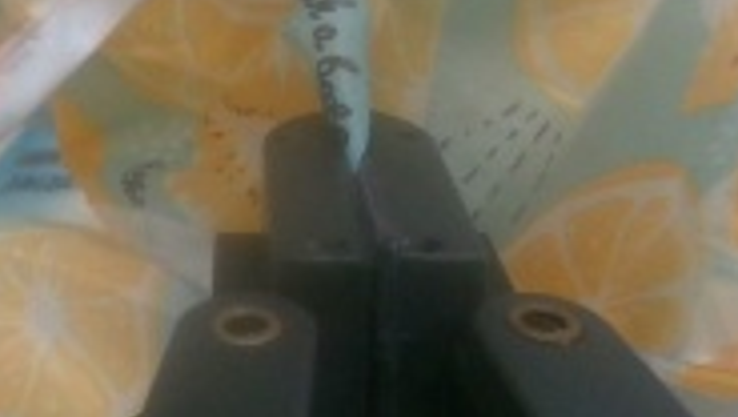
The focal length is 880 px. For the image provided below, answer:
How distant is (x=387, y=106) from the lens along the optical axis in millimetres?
122

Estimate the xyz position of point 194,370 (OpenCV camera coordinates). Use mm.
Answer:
(-13, 12, 66)

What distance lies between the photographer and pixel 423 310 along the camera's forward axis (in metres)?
0.080

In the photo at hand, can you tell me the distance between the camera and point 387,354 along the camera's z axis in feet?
0.266

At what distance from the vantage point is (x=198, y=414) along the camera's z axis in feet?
0.204

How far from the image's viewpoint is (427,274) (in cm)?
7.9

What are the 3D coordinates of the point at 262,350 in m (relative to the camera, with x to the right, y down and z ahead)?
(-0.009, 0.011, 0.069)

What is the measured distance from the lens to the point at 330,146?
0.107 metres

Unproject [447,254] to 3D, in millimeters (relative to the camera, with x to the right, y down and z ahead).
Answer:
(7, 4, 80)

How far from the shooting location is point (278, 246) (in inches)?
3.22

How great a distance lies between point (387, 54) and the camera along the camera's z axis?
11.7 centimetres

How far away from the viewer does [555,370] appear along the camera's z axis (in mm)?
70
